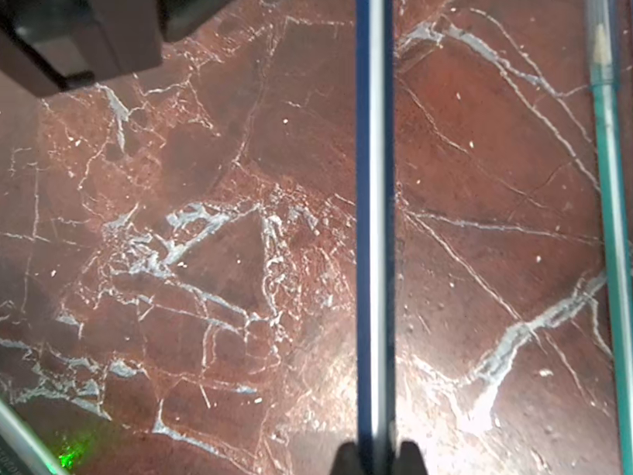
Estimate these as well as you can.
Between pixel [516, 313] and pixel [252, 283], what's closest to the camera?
Of pixel [252, 283] and pixel [516, 313], the one nearer the lens is pixel [516, 313].
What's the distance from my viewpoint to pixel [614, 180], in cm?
Pixel [614, 180] sits 16 centimeters from the camera.
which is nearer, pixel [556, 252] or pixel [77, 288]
Out of pixel [556, 252] and pixel [77, 288], closest to the camera is pixel [556, 252].
